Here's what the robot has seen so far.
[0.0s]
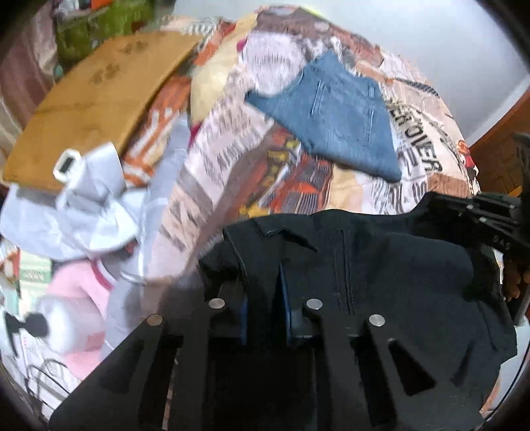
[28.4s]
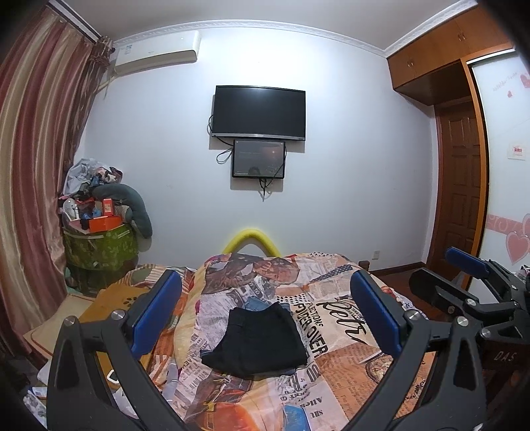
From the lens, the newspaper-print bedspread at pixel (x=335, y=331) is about 47 centimeters away.
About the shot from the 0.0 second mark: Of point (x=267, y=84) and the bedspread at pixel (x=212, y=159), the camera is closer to the bedspread at pixel (x=212, y=159).
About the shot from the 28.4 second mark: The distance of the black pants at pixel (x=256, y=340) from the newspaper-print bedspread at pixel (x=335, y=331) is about 21 centimeters.
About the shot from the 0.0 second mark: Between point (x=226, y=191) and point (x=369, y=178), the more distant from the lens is point (x=369, y=178).
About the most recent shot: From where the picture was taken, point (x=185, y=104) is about 139 centimeters away.
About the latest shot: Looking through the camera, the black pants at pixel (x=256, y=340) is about 46 centimeters away.
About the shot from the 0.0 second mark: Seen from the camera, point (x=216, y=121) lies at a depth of 18 centimeters.
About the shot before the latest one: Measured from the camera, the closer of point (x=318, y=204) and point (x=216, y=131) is point (x=216, y=131).
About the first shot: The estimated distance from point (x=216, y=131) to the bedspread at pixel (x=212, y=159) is 3 centimeters.
